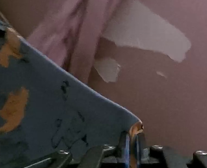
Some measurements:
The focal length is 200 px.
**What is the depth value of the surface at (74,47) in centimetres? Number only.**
51.1

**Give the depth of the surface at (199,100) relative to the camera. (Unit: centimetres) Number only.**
38.1

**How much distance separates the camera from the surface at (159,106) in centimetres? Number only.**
43.6

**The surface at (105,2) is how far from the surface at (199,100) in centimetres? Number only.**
30.6

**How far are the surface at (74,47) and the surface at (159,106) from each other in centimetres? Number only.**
25.8

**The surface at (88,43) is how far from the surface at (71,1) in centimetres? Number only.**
11.5

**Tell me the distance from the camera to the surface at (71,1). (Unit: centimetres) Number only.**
46.6

